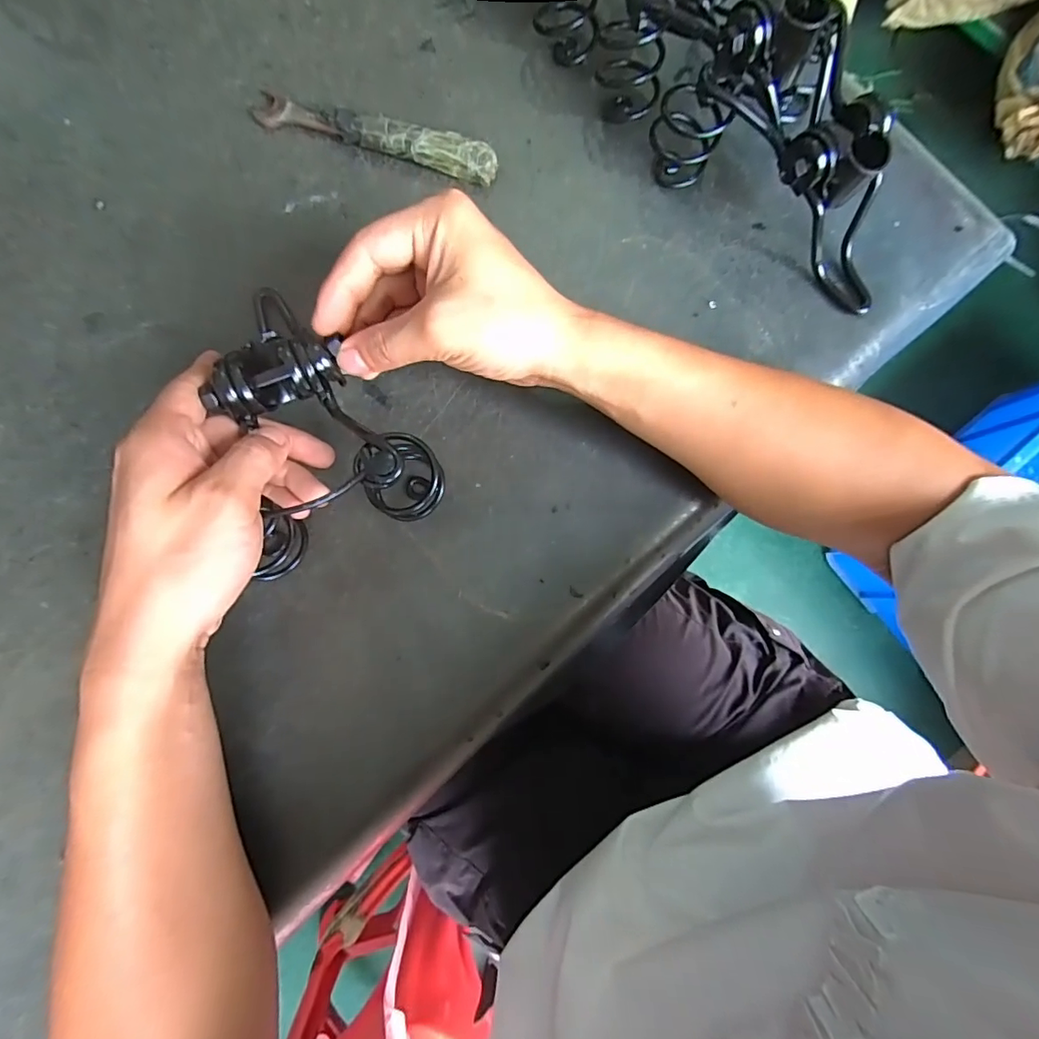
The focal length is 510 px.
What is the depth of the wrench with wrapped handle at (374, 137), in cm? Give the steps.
Edge pixels: (261, 102), (498, 168)
Actual size ≈ 16.7 cm
Apparent size = √((498 − 261)² + (168 − 102)²) = 246 px
Depth = focal length × actual size ÷ apparent size = 510 × 16.7 ÷ 246 = 34.6 cm
